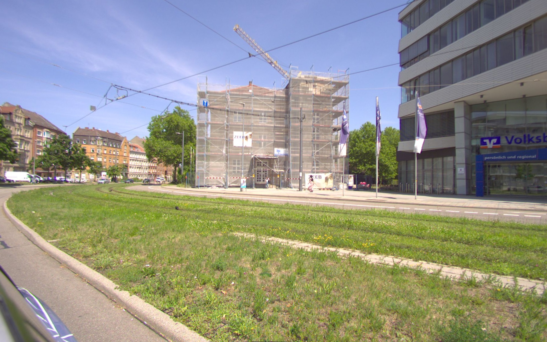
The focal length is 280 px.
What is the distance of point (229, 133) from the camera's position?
39.2m

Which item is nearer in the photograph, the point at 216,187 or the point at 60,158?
the point at 216,187

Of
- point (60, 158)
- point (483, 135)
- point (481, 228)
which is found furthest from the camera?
point (60, 158)

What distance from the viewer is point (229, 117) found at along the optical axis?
3920 centimetres

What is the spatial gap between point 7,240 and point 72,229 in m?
1.32

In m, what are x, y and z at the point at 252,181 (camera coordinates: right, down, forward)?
(-2.37, 1.57, 39.43)

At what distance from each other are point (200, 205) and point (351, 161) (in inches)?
2074

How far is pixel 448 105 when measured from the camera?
26944 mm

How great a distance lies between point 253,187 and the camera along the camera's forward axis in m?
34.7

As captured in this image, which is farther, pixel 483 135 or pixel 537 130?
pixel 483 135

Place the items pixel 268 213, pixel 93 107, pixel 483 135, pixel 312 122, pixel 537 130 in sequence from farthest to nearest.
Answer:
pixel 312 122
pixel 483 135
pixel 537 130
pixel 93 107
pixel 268 213

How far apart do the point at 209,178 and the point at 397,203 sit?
83.2ft

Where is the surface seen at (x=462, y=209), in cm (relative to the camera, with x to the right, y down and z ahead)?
(937, 186, 1378)

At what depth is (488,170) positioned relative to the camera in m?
25.5

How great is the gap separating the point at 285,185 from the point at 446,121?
20.6 metres

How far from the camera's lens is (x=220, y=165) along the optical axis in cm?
3876

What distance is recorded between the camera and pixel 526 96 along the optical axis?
932 inches

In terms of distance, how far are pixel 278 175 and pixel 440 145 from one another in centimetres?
1991

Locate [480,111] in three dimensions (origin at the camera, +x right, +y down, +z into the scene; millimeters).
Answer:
(20648, -5592, 27768)

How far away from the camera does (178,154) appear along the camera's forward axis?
198 feet

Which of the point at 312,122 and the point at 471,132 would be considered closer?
the point at 471,132

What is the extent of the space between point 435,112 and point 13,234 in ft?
108

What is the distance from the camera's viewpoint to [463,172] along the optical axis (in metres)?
25.4
